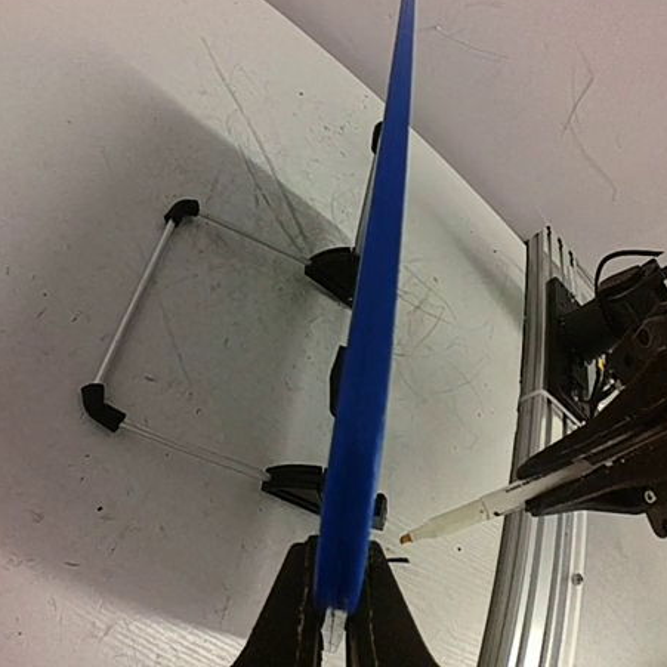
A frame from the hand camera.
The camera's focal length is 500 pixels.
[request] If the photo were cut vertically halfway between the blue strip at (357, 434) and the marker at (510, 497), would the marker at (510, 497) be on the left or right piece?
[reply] right
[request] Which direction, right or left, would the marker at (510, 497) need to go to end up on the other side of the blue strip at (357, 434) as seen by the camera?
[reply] left
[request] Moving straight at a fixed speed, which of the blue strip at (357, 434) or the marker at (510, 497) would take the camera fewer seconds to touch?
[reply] the blue strip
